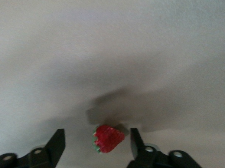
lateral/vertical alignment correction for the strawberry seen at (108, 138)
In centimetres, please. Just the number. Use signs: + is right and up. [1.2, -0.5]
